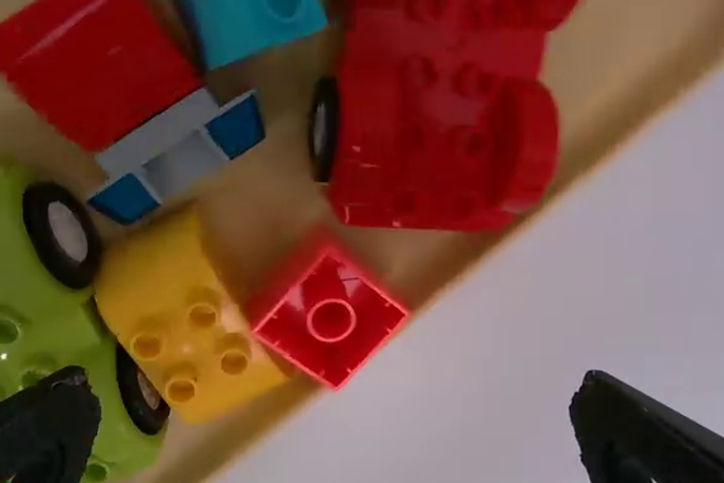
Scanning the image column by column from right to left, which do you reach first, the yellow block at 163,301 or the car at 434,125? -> the car
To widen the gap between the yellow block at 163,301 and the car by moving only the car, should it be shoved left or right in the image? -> right
